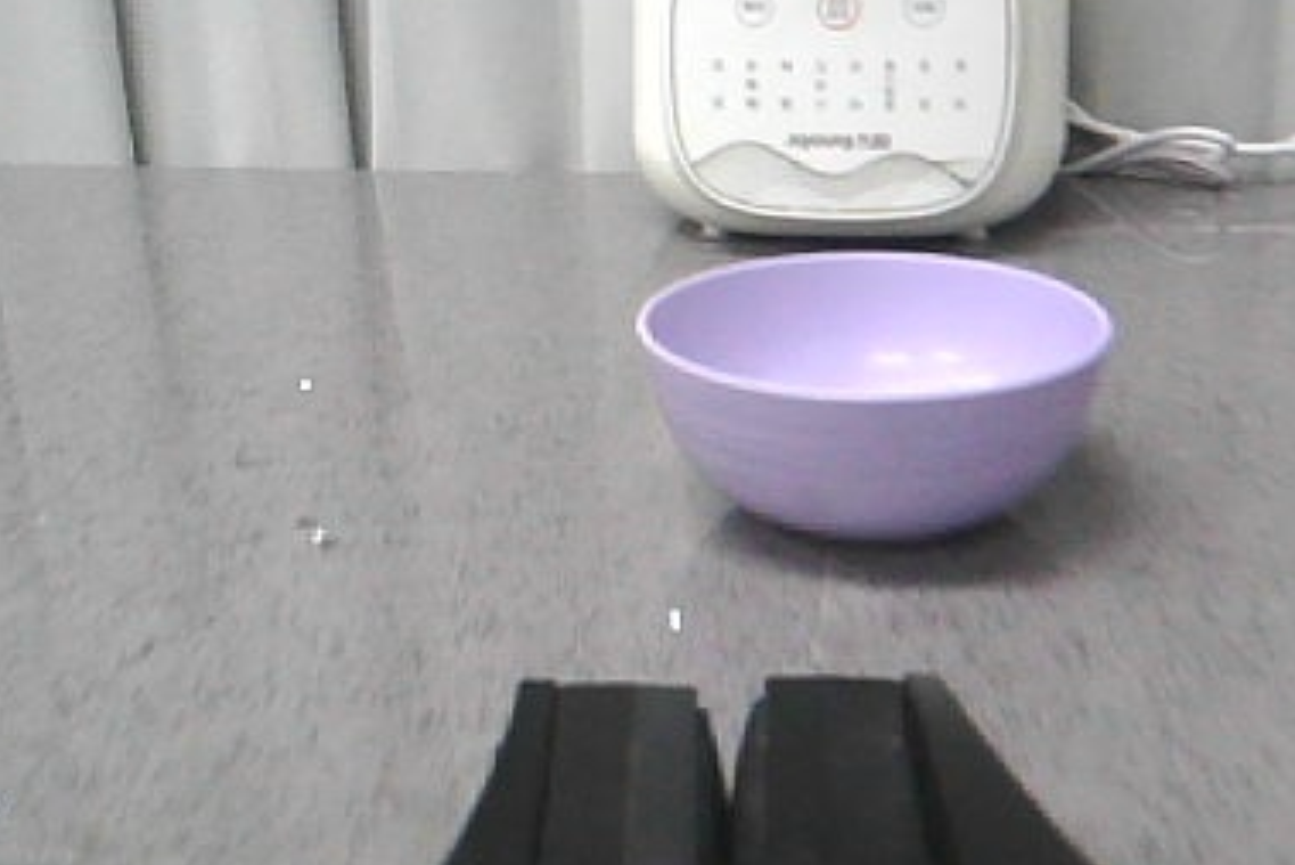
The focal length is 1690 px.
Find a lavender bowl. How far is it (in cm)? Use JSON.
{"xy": [763, 353], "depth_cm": 52.3}
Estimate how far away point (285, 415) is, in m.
0.580
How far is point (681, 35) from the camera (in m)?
0.731
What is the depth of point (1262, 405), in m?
0.567
